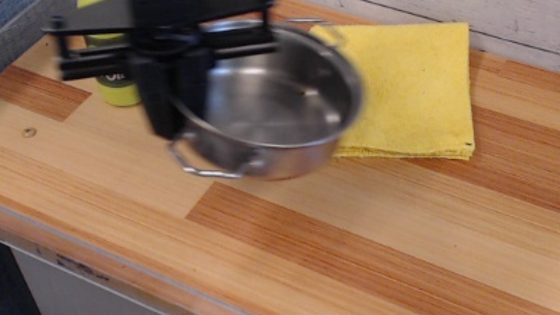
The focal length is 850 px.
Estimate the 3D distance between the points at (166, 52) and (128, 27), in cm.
2.5
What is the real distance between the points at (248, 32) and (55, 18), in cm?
8.6
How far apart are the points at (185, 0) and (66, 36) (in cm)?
5.6
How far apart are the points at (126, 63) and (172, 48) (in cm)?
2.2
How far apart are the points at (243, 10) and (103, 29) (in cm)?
6.1
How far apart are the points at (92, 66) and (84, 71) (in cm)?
0.5
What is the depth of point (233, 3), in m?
0.381
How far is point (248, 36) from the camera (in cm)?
39.3
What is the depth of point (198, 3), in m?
0.370
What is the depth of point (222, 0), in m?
0.383
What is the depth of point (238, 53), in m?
0.398
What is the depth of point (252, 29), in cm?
39.8
